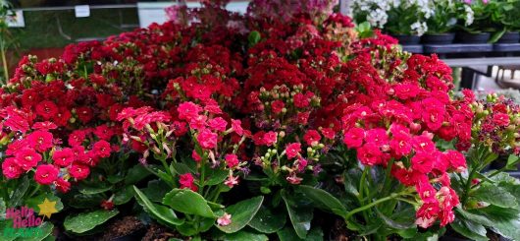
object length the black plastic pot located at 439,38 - 11 cm.
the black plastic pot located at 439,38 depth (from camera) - 209 cm.
